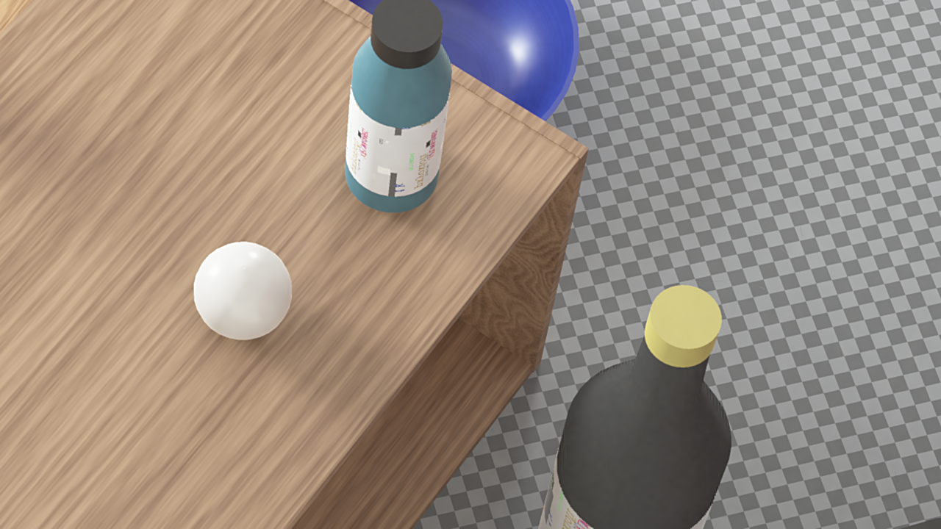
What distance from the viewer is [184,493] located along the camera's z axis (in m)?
1.175

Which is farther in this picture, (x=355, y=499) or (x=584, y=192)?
(x=584, y=192)

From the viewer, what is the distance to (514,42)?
154.9 centimetres

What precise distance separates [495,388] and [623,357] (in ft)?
0.244

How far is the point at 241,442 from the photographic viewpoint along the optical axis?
118.8 centimetres

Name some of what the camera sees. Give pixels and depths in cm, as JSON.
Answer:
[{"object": "ball", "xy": [242, 291], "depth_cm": 117.8}]

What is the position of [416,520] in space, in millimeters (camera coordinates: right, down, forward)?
(-28, 132, 1411)

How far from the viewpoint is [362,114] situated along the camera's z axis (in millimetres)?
1190

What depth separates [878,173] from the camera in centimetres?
154.2

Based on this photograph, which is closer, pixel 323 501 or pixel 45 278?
pixel 45 278

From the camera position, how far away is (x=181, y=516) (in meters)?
1.169

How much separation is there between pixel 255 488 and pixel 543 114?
38.7cm

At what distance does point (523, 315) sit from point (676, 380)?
266 mm

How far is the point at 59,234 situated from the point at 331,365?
137mm

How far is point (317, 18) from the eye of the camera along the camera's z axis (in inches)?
51.09

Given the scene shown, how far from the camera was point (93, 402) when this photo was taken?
46.93 inches

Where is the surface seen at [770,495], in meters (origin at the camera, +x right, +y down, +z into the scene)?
(0.157, 0.121, 1.440)

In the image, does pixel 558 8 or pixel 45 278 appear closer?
pixel 45 278
